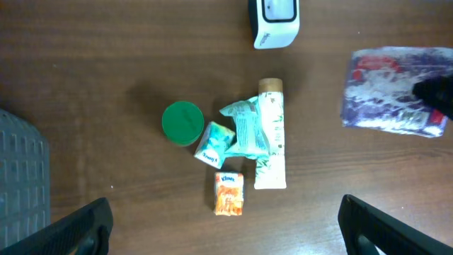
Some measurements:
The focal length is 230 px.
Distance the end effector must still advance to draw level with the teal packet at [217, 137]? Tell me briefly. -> 29.8 cm or so.
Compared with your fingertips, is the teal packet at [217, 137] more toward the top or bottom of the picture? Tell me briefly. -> The teal packet at [217, 137] is nearer the top of the picture than the fingertips.
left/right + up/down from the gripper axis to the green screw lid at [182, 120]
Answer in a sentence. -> Go 7.0 cm to the left and 7.6 cm down.
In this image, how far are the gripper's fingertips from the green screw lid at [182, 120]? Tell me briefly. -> Roughly 27.9 cm.
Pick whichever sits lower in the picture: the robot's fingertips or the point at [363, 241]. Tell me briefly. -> In the picture, the point at [363, 241] appears lower than the robot's fingertips.
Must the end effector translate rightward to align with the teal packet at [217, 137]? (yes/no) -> no
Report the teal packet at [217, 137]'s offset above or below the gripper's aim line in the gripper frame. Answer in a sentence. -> In gripper coordinates, the vertical correction needed to align with the teal packet at [217, 137] is 12.8 cm down.
